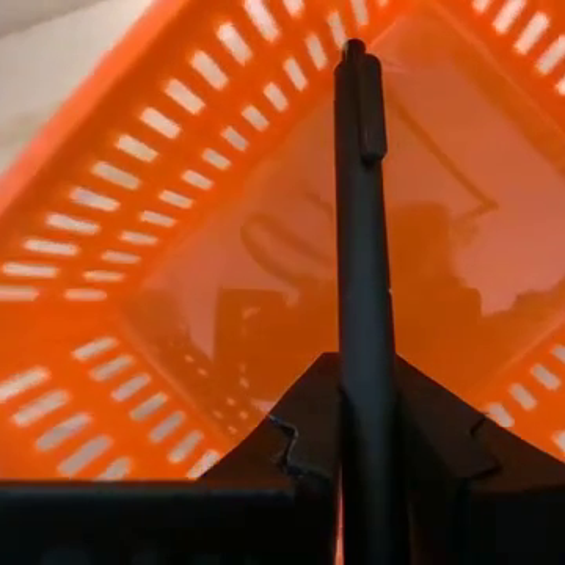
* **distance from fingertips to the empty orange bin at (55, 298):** 3.0 in
